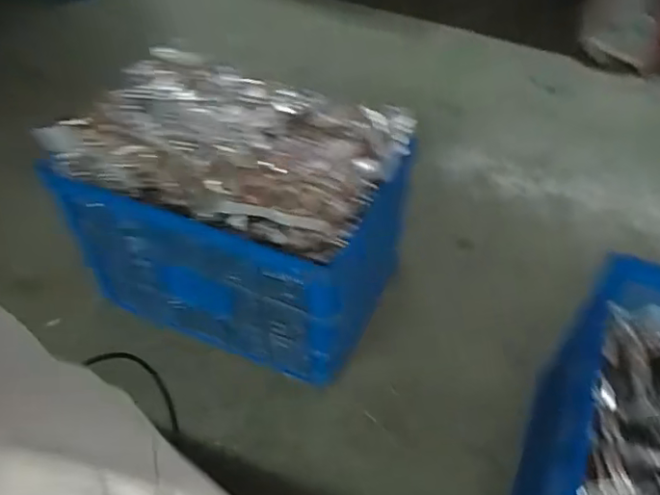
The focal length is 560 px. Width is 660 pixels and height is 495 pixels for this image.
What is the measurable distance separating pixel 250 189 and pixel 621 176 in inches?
68.99

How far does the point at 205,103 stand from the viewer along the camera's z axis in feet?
4.899

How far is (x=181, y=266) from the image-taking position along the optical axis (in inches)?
57.34

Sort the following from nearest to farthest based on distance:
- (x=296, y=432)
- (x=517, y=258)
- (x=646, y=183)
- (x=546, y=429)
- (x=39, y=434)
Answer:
1. (x=39, y=434)
2. (x=546, y=429)
3. (x=296, y=432)
4. (x=517, y=258)
5. (x=646, y=183)

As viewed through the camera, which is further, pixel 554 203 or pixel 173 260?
pixel 554 203

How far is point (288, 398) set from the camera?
1.476m

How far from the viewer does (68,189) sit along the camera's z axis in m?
1.443

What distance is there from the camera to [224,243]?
4.356ft

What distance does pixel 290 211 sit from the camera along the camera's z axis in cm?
120.1

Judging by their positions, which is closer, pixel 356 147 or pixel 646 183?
pixel 356 147

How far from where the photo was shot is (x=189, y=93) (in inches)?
59.92

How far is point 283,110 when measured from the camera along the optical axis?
1.486m

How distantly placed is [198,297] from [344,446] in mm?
541

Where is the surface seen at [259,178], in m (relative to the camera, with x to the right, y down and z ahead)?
(-0.150, -0.146, 1.259)

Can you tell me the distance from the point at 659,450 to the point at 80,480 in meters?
1.260

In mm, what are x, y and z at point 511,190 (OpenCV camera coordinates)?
(755, -236, 2345)

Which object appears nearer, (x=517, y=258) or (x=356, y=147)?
(x=356, y=147)

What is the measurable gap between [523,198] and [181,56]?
1.413 meters

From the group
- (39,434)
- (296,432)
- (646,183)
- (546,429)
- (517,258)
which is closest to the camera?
(39,434)

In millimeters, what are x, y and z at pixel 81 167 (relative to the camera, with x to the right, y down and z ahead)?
(-584, -185, 1399)

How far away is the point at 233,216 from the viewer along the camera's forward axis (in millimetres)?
1282

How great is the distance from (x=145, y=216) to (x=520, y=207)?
1519mm

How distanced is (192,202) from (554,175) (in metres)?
1.629
